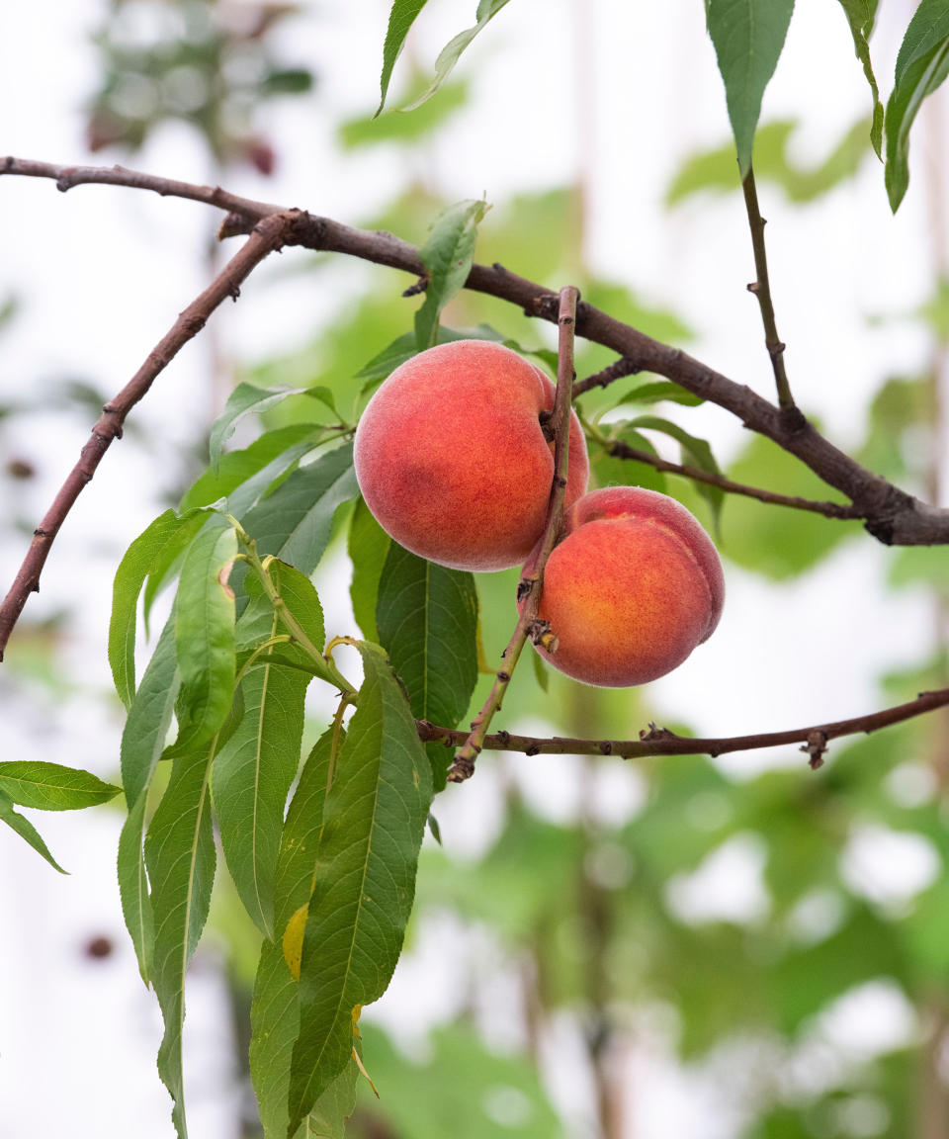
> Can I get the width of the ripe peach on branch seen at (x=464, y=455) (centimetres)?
roughly 6.8 centimetres
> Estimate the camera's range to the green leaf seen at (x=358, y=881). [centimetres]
roughly 50.6 centimetres
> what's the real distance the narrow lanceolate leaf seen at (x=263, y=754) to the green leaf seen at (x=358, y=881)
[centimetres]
roughly 5.3 centimetres
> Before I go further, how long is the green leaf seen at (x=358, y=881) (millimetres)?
roughly 134 millimetres
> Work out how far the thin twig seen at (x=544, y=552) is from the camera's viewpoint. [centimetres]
roughly 53.2 centimetres
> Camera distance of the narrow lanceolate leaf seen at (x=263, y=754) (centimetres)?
roughly 53.6 centimetres
